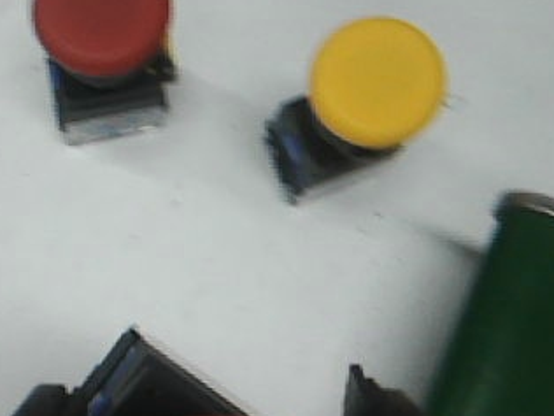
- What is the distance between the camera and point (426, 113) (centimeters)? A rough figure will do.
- 24 cm
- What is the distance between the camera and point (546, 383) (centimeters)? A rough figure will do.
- 23 cm
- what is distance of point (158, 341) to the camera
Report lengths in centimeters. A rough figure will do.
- 29 cm
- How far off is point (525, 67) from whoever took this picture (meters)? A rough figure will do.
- 0.33 m
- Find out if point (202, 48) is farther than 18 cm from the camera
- Yes
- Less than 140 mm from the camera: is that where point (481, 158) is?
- No
